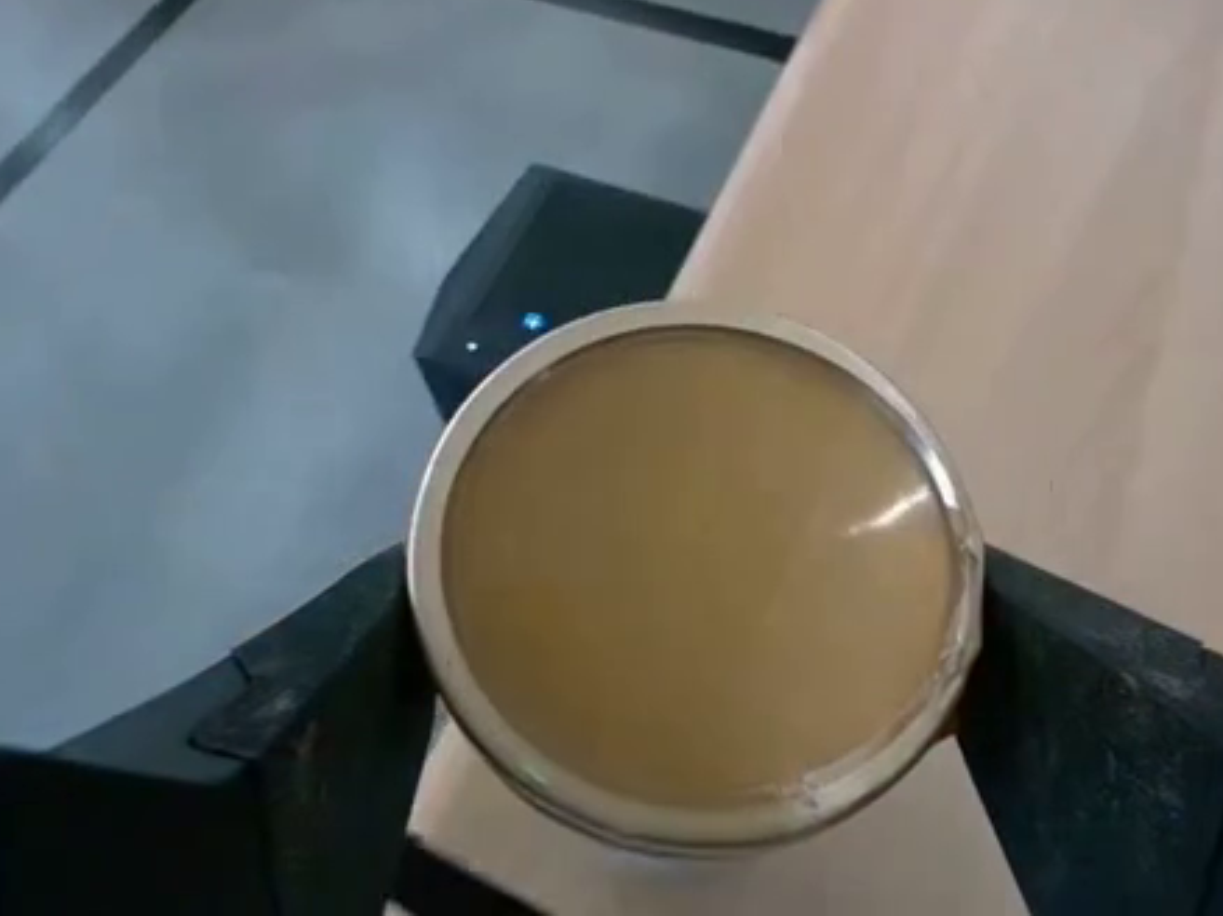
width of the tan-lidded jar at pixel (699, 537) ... 5.7cm
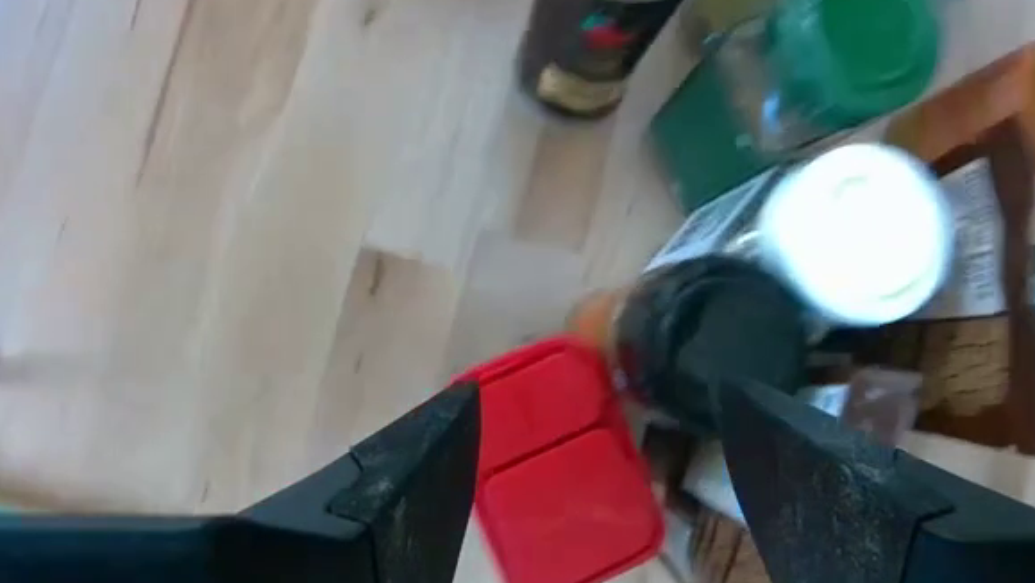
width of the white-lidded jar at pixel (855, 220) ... 4.6cm
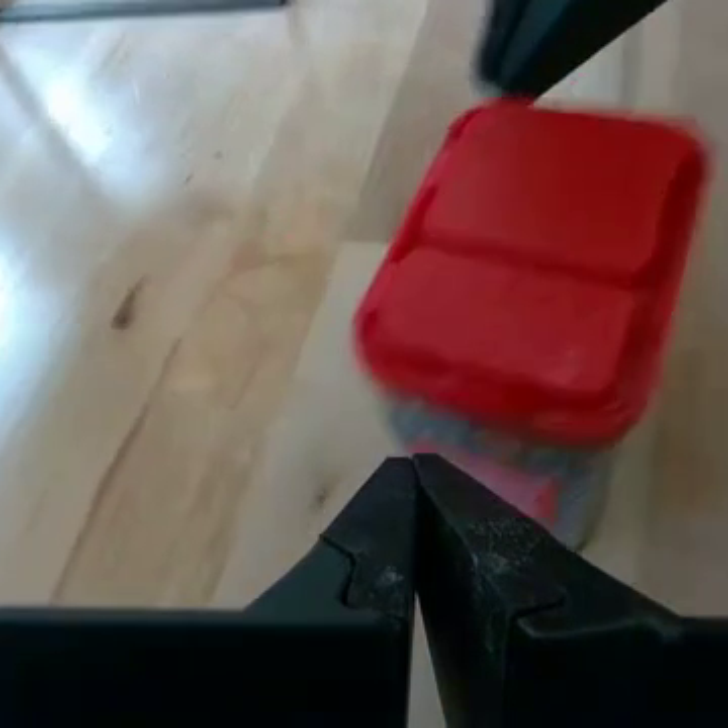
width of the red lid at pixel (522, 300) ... 4.5cm
